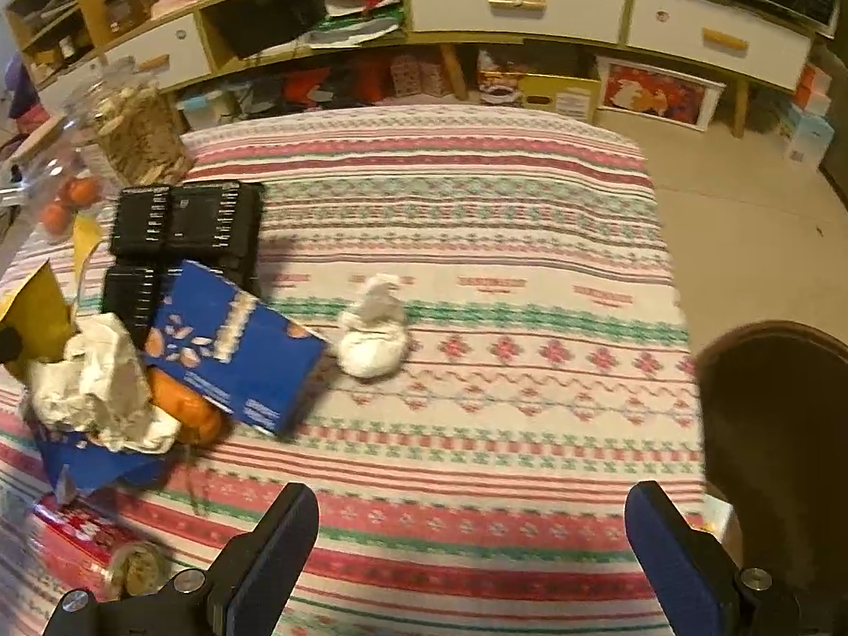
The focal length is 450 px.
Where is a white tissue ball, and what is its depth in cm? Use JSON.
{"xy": [373, 333], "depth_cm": 23.4}
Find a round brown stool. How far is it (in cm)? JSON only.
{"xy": [814, 447], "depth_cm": 34.5}
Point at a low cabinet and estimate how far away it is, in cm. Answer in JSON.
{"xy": [522, 8], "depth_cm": 73.7}
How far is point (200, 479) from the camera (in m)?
0.213
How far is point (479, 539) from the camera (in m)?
0.199
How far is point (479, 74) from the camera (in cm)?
84.2
